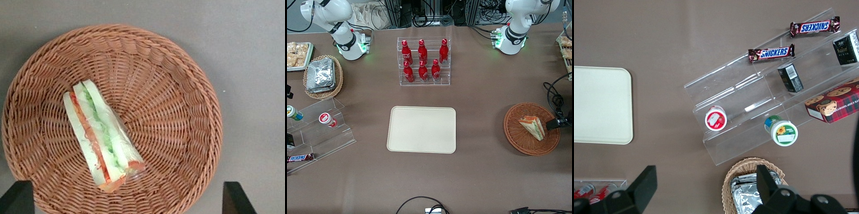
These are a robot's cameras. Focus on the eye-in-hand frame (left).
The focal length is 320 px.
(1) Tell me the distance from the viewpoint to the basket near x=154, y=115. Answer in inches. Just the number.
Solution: 18.4
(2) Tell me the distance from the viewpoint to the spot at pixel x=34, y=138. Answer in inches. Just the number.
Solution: 18.6
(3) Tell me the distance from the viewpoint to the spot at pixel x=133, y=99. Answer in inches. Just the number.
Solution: 18.2
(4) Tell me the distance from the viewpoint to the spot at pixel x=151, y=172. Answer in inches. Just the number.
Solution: 19.2
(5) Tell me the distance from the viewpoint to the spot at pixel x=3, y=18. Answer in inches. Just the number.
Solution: 17.8
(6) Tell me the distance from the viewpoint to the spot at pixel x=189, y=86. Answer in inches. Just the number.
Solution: 16.9
